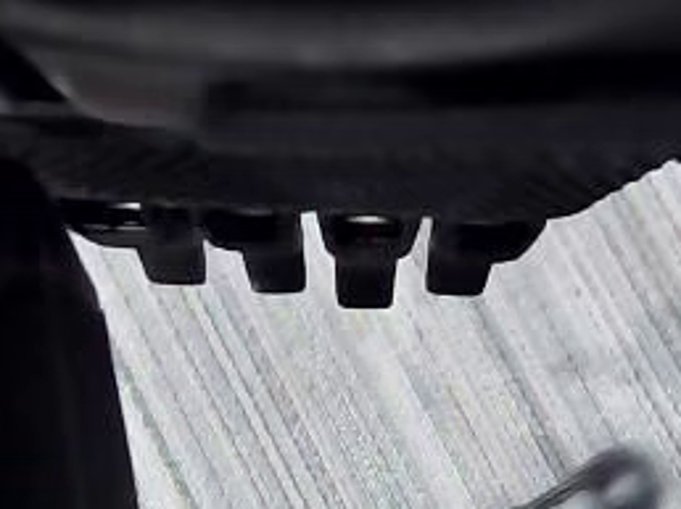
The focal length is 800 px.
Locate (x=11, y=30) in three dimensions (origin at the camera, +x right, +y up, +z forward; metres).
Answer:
(-0.020, 0.014, 0.053)

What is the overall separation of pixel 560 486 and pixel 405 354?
0.16 meters

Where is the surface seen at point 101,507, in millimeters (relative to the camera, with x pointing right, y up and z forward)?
(-20, -22, 67)

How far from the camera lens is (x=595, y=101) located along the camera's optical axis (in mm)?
59

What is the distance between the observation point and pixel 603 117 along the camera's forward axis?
0.198 feet

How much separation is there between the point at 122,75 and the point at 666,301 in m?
0.60

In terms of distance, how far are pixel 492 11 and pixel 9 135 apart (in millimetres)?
36

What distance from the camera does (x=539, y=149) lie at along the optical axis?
6.3cm

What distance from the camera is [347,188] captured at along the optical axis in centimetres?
6.9

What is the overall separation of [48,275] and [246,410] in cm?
65.4

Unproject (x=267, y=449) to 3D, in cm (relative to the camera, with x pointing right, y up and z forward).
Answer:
(-6.4, -17.1, 68.9)

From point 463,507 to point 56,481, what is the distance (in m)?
0.61

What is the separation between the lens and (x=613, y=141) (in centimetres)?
6.3

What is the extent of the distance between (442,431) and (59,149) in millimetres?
604

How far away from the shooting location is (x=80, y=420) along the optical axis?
0.07 meters

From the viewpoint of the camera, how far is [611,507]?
591 millimetres

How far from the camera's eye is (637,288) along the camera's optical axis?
1.964 ft

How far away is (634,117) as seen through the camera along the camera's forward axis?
6.1cm
